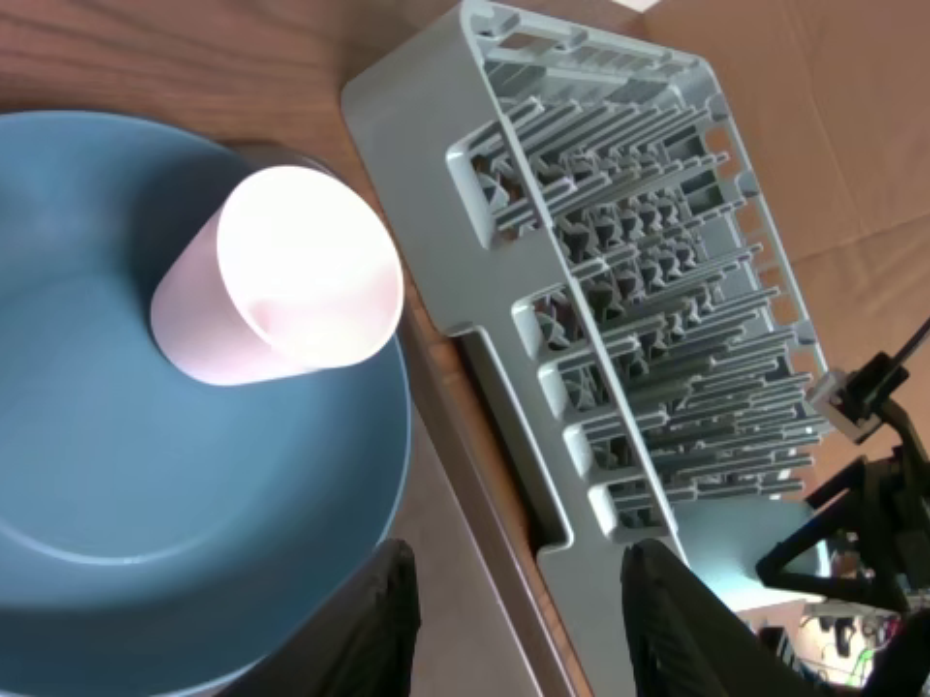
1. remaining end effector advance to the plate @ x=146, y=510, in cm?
11.9 cm from the fingertips.
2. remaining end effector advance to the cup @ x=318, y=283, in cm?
17.2 cm from the fingertips.
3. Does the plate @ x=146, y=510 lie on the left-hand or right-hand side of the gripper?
Left, that's it.
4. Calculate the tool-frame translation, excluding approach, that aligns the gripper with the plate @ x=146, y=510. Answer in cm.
Shift 14.6 cm to the left and 9.1 cm down.
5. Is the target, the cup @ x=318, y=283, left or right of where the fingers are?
For the cup @ x=318, y=283, it's left.
